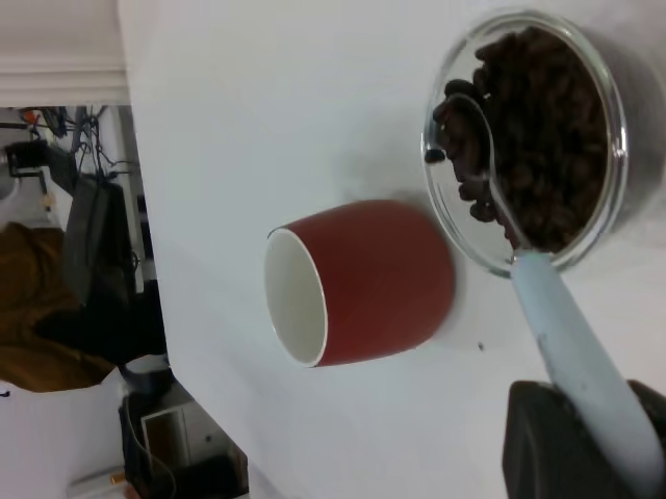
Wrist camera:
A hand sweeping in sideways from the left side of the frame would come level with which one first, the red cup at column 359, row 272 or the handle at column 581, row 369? The red cup.
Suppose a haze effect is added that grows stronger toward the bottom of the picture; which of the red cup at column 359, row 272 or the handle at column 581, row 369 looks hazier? The handle.
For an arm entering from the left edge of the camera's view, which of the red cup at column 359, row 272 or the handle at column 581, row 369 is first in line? The red cup.
